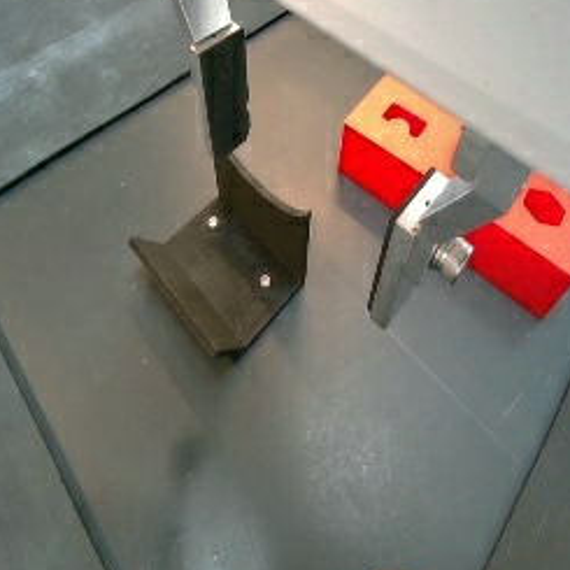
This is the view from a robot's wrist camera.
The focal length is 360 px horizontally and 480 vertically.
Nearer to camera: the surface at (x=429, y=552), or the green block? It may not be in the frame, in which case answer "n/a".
n/a
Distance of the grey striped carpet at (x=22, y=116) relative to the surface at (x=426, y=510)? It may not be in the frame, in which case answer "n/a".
n/a
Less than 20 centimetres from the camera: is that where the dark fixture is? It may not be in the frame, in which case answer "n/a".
no
